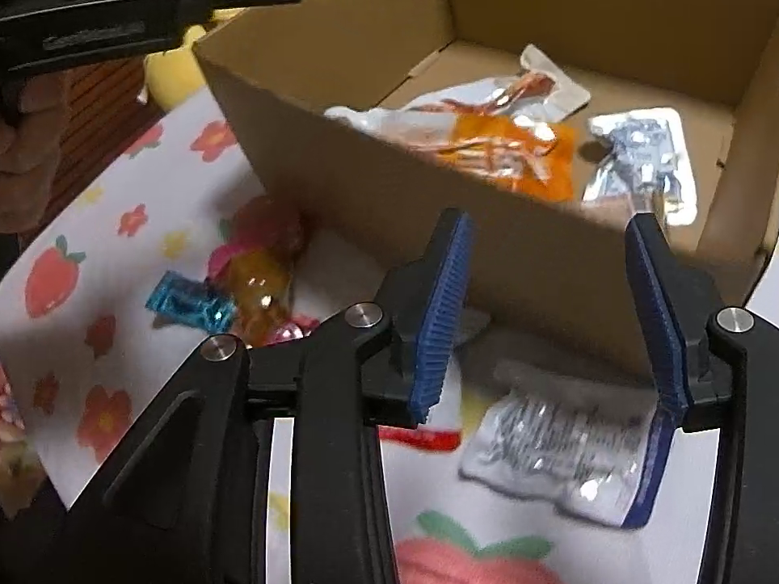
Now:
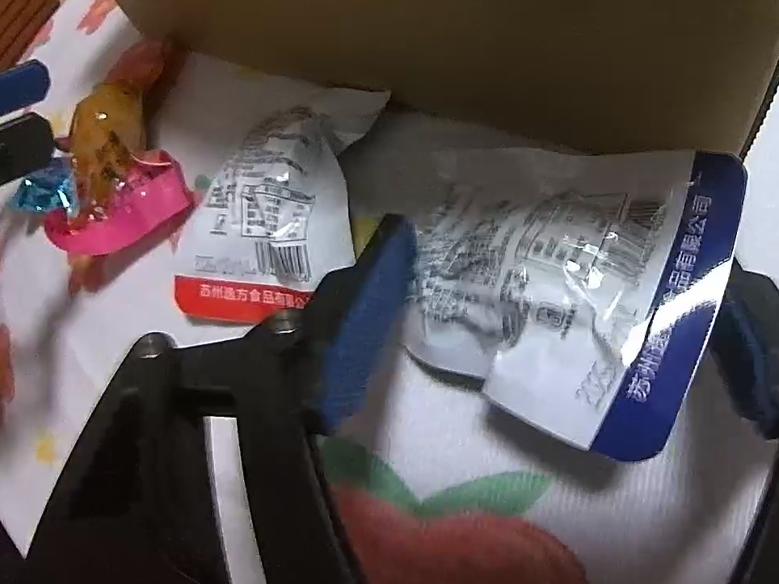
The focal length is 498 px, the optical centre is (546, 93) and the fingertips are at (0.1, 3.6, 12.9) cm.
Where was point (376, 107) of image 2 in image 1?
[481, 323]
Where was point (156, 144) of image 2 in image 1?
[296, 304]
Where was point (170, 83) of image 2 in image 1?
[305, 252]
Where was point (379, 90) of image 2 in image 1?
[482, 311]
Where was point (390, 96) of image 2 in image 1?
[491, 318]
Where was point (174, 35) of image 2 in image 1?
[300, 207]
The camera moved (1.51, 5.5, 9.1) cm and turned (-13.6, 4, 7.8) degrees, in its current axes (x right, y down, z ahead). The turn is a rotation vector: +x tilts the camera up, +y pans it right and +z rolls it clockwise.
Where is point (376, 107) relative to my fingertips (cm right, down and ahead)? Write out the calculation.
Match in image 1: (481, 323)
Lens distortion: large, but it has little effect on this depth
With the camera's turn undone = (481, 323) rotated by (13.6, -4, -7.8) degrees = (474, 201)
Shift in x = 474 - 376 = 98 px
Pixels from centre = 474 - 546 = -72 px
Depth = (focal length * move right - pixels from centre * move ahead) / shift = (498 * 1.51 - (-72) * 9.1) / 98 = (751.98 - (-655.2)) / 98 = 1407.18 / 98 = 14.4 cm
Right of the camera: about -5.1 cm
Down from the camera: about 0.4 cm
From the fingertips = (right, down, depth) - fingertips = (-5.1, 0.4, 14.4) - (0.1, 3.6, 12.9) = (-5.2, -3.2, 1.5) cm
Between the fingers? no
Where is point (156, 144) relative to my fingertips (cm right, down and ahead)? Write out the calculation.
Match in image 1: (296, 304)
Lens distortion: too large to triangulate
Depth by eye: about 16.1 cm
Right of the camera: about -16.4 cm
Down from the camera: about 2.1 cm
From the fingertips = (right, down, depth) - fingertips = (-16.4, 2.1, 16.1) - (0.1, 3.6, 12.9) = (-16.5, -1.5, 3.2) cm
Between the fingers? no
